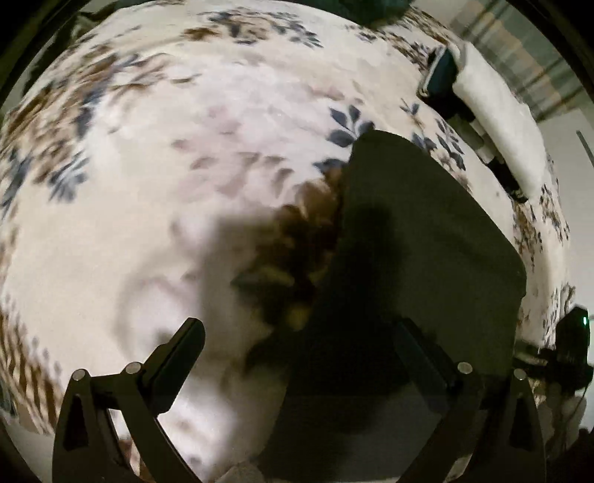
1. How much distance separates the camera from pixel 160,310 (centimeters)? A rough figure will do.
12 cm.
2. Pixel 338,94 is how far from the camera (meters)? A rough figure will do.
0.20 m.
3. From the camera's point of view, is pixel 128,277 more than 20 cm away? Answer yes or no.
No.
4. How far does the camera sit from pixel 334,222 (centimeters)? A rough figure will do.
16 cm.
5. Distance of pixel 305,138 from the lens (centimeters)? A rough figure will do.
17 cm.
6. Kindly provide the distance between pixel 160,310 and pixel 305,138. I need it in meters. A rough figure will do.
0.17 m.
